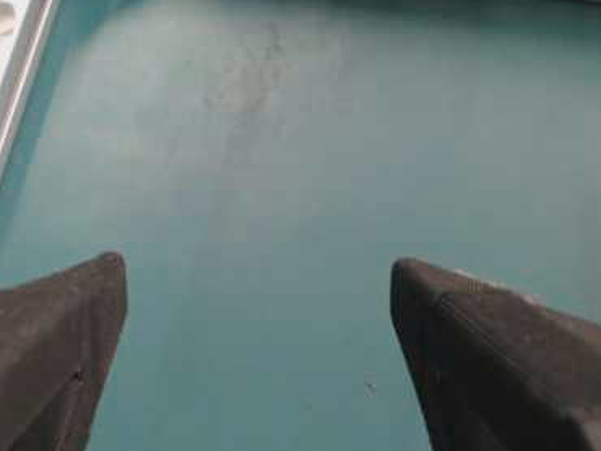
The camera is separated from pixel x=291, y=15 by 0.361 meters.
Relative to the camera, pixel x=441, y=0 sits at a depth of 0.372 meters.
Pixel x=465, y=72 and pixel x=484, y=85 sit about 0.008 meters from each other.
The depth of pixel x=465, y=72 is 0.355 meters.
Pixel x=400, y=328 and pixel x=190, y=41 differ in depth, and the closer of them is pixel x=400, y=328.
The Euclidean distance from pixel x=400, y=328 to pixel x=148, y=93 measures 0.195 meters.
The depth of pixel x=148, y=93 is 0.337 meters.
